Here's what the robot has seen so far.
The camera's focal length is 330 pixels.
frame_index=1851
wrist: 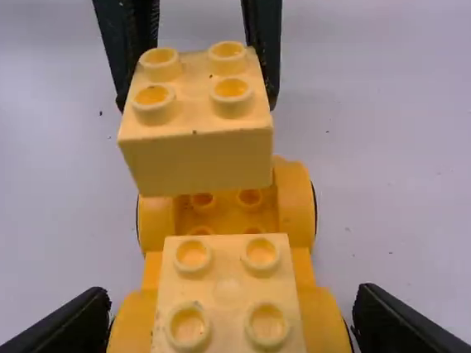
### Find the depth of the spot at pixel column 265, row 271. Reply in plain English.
From where the picture was taken, the spot at pixel column 265, row 271 is about 0.070 m away.

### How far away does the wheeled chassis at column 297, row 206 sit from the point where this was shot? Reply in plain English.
Relative to the camera, the wheeled chassis at column 297, row 206 sits at a depth of 0.101 m.

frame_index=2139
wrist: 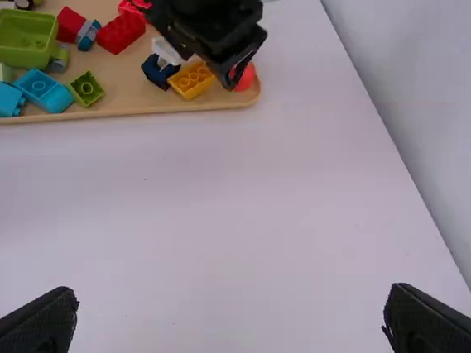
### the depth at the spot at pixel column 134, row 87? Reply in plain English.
The distance from the camera to the spot at pixel column 134, row 87 is 0.422 m.

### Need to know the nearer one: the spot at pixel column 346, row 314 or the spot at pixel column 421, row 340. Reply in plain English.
Comparing the spot at pixel column 346, row 314 and the spot at pixel column 421, row 340, the smaller distance from the camera belongs to the spot at pixel column 421, row 340.

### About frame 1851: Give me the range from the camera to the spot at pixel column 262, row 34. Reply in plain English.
The depth at the spot at pixel column 262, row 34 is 0.084 m.

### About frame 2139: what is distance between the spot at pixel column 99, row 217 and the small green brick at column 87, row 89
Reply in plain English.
As the crow flies, the spot at pixel column 99, row 217 to the small green brick at column 87, row 89 is 0.161 m.

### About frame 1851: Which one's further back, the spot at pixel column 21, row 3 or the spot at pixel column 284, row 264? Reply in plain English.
Between the spot at pixel column 21, row 3 and the spot at pixel column 284, row 264, the greater distance from the camera belongs to the spot at pixel column 21, row 3.

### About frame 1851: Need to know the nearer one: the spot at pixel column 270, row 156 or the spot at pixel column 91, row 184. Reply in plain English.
Depth-wise, of the spot at pixel column 270, row 156 and the spot at pixel column 91, row 184, the nearer is the spot at pixel column 270, row 156.

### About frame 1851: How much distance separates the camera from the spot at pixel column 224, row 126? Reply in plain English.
The depth at the spot at pixel column 224, row 126 is 0.067 m.

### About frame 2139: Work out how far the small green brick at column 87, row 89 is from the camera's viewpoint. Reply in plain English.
The distance from the camera to the small green brick at column 87, row 89 comes out to 0.390 m.

